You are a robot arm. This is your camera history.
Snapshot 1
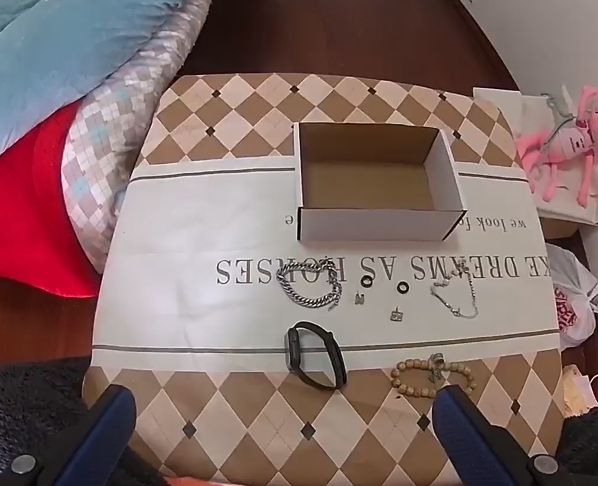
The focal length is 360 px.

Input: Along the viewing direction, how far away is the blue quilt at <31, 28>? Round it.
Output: about 0.38 m
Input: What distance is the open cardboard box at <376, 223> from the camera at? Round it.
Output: about 0.39 m
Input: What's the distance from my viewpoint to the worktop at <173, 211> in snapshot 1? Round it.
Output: about 0.44 m
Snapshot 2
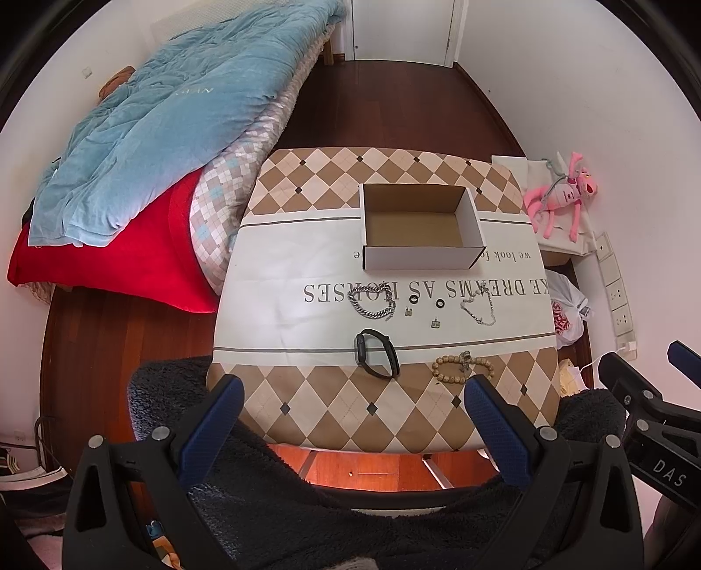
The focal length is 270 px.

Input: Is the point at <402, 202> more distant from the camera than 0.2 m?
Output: yes
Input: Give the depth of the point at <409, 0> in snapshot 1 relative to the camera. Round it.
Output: about 1.60 m
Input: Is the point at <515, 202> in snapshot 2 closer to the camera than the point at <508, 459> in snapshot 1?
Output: no
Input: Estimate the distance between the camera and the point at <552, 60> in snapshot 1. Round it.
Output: about 0.90 m
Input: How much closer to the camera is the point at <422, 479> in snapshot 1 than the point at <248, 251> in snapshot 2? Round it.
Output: 0.14 m
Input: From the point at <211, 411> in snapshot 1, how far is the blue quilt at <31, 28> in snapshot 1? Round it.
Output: about 0.62 m
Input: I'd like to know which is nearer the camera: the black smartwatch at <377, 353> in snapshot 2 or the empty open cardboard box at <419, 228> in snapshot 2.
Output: the black smartwatch
